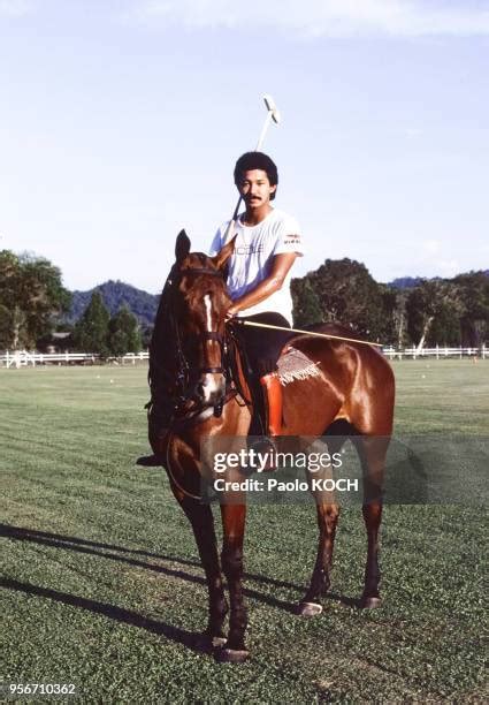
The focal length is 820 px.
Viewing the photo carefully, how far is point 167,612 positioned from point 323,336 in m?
2.61

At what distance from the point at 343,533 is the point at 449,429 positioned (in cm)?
1108

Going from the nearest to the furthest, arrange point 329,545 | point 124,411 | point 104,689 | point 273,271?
point 104,689 → point 273,271 → point 329,545 → point 124,411

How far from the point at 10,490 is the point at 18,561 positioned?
4.29m

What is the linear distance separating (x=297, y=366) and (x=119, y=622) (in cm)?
242

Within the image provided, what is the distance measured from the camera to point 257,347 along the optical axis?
6027mm

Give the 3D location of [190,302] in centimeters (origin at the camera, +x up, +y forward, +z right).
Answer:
(32, 527, -35)

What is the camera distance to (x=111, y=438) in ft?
62.6

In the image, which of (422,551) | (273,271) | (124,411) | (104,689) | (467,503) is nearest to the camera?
(104,689)

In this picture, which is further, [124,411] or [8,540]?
[124,411]

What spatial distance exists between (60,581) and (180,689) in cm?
287

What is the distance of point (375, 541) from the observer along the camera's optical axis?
709 cm

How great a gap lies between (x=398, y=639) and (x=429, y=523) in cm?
412

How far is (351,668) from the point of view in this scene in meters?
5.31

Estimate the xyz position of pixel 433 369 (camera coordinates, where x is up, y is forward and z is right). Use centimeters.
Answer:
(-128, 6309, 1445)

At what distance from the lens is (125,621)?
6375 mm

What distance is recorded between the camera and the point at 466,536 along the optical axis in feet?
29.9

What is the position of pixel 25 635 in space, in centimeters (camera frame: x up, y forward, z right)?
(-208, 605, -161)

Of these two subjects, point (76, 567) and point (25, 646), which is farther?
point (76, 567)

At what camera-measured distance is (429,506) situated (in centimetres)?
1088

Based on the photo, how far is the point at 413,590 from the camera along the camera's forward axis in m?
7.14

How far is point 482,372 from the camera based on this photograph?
2158 inches

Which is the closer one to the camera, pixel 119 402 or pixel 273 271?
pixel 273 271
